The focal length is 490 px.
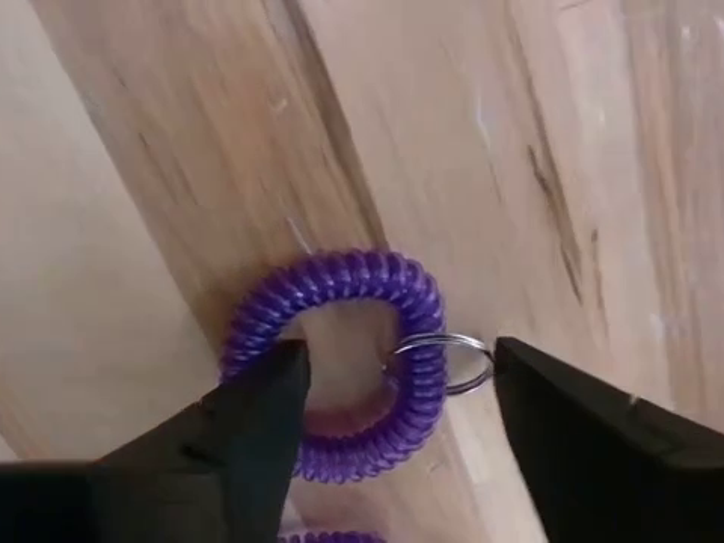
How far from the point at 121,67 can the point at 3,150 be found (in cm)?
2.6

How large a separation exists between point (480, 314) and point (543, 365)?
21 mm

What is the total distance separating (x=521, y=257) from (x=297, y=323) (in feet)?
0.163

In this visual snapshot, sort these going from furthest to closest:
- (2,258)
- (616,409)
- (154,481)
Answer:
(2,258) → (616,409) → (154,481)

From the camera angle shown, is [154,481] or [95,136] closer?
[154,481]

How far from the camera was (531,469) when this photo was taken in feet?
0.291

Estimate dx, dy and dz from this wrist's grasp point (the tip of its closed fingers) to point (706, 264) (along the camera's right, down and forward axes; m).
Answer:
(0.068, -0.021, 0.002)

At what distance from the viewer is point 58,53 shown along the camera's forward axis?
0.083 m

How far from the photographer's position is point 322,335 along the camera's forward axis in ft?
0.337

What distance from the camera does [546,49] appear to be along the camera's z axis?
0.092 m

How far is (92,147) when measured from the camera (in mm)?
89

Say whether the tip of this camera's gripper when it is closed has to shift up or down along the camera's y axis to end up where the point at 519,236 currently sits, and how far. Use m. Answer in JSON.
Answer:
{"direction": "up", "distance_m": 0.027}

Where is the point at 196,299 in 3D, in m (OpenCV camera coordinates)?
(-0.034, 0.006, 0.100)

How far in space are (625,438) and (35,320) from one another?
4.20 inches

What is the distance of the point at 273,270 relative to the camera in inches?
3.92

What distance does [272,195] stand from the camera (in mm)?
95

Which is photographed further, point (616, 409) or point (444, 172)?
point (444, 172)

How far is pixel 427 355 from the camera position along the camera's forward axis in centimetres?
10.2

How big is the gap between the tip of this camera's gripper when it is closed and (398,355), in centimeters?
0.6

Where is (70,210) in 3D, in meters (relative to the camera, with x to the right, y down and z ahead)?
(-0.055, -0.012, 0.092)

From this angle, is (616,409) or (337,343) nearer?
(616,409)

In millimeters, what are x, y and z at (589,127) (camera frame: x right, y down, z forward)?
(45, -29, 98)

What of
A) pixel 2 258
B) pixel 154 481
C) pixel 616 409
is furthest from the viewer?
pixel 2 258

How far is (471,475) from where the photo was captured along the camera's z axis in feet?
0.401

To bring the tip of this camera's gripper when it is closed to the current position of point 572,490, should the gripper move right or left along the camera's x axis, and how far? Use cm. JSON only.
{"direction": "right", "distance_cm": 2.2}

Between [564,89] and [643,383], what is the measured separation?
0.243 ft

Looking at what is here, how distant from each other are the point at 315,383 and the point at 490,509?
6.1 cm
